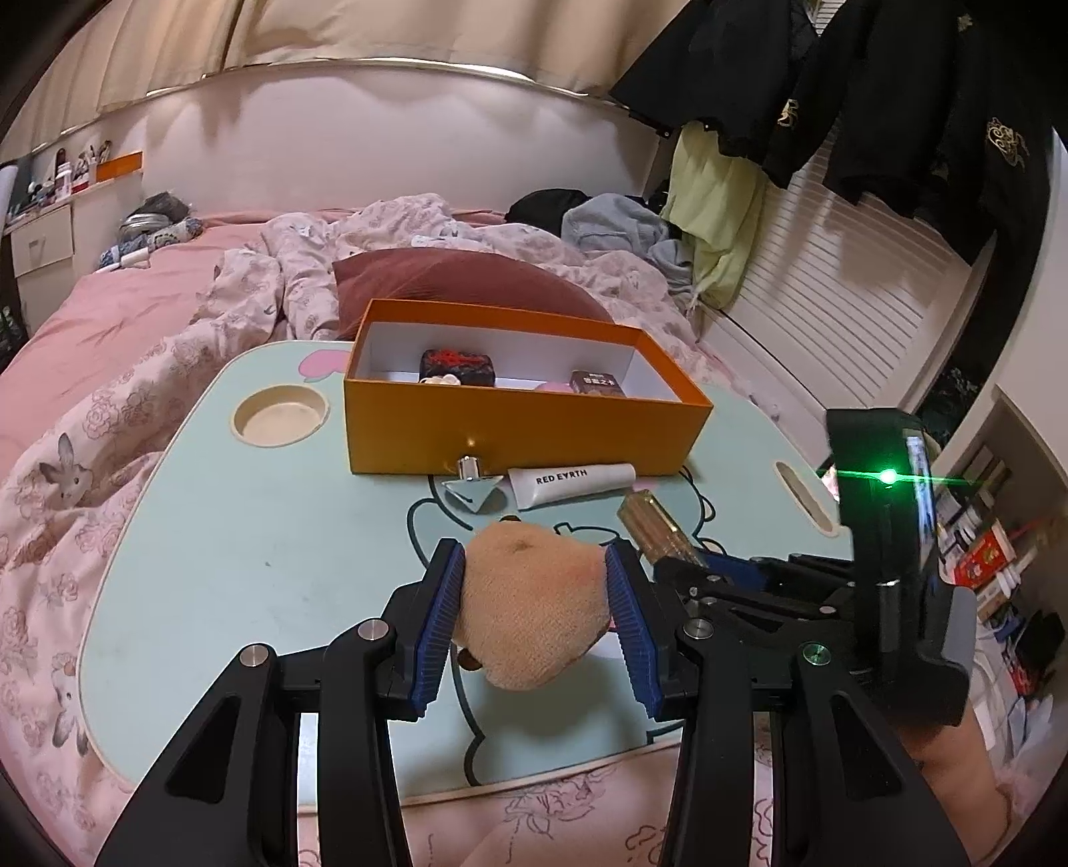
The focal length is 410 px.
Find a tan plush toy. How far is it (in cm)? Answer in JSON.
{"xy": [534, 600], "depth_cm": 11.6}
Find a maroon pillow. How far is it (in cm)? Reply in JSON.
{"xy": [454, 281], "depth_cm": 38.6}
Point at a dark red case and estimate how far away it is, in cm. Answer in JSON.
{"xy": [458, 365], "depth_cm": 30.8}
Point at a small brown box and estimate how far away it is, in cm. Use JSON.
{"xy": [597, 381], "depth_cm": 35.2}
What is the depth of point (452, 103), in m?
0.934
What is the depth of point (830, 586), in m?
0.152
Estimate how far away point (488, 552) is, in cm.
12.8
